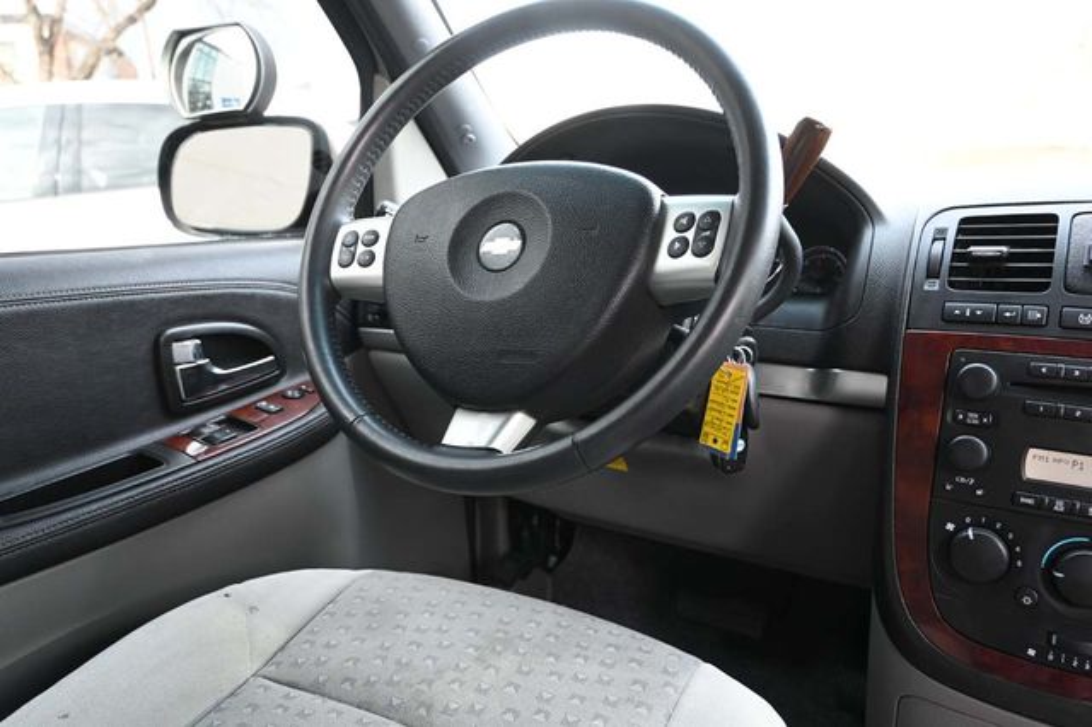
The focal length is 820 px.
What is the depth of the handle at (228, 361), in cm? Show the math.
Opposite edges: (159, 376), (273, 342)
Real span ~ 12.0 cm
Span in the image = sqrt((273 - 159)**2 + (376 - 342)**2) = 119 px
Depth = focal length * real span / span in the image = 820 * 12.0 / 119 = 82.7 cm
